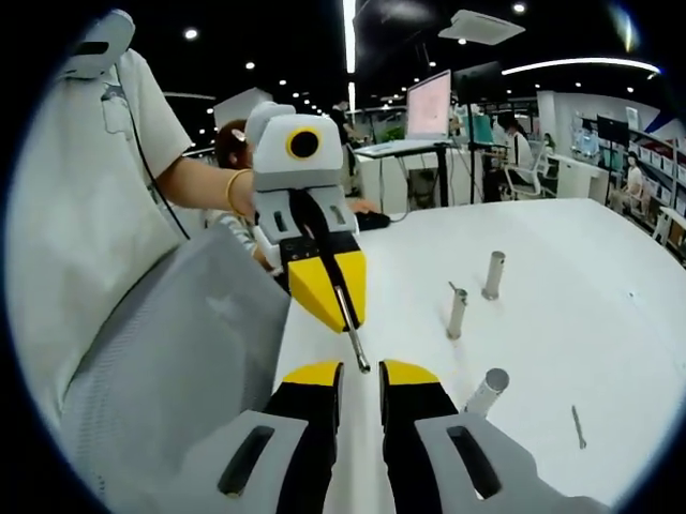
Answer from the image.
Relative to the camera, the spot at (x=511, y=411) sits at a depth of 13 cm.
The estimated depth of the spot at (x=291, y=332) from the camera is 28 cm.
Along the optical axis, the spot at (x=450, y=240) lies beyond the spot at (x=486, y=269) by 10 cm.
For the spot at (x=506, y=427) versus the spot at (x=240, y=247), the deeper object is the spot at (x=240, y=247).
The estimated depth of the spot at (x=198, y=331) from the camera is 20 cm.
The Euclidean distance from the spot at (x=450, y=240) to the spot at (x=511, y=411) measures 34 cm.
